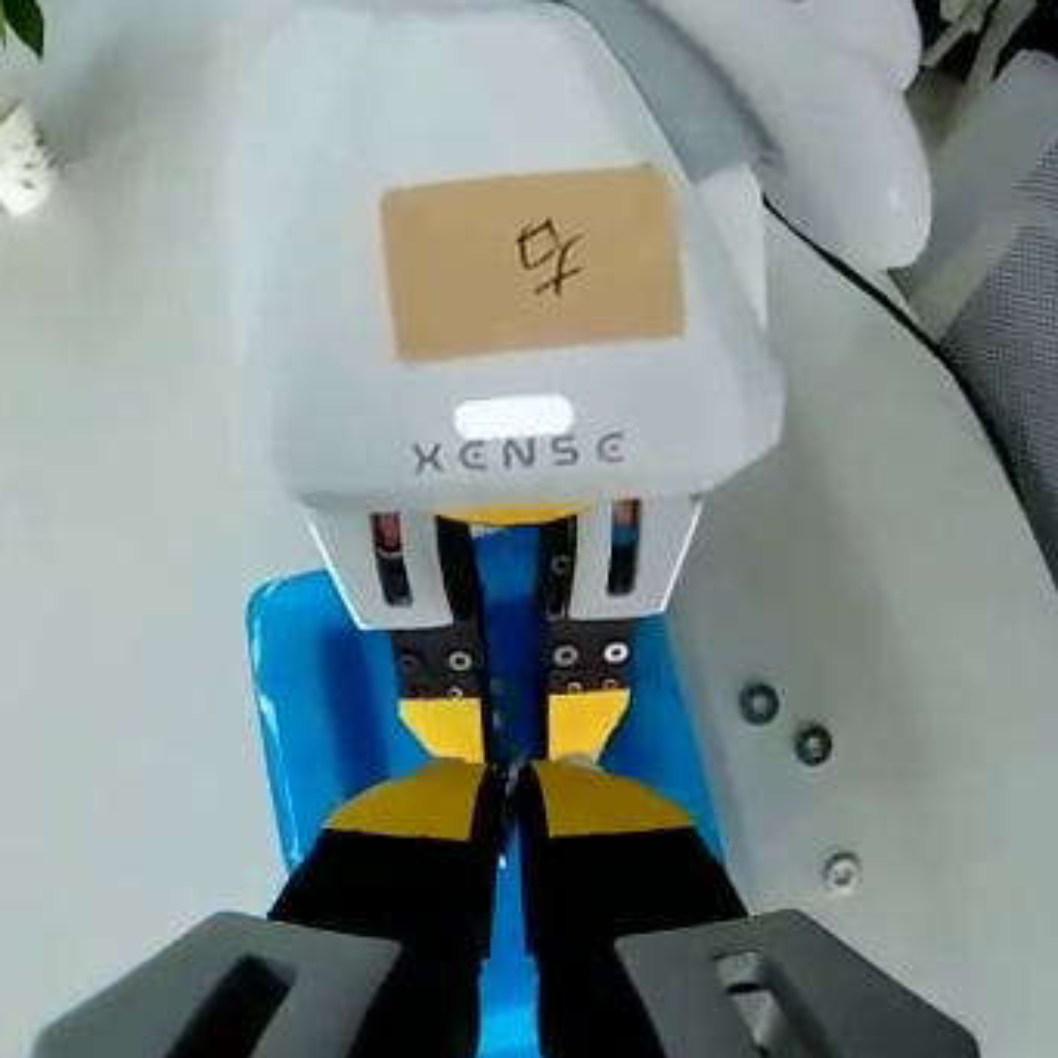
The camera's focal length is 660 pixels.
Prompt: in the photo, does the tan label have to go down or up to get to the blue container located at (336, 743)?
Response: down

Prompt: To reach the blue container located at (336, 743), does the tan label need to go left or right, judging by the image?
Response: left

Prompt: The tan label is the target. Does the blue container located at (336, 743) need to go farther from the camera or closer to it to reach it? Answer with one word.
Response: closer

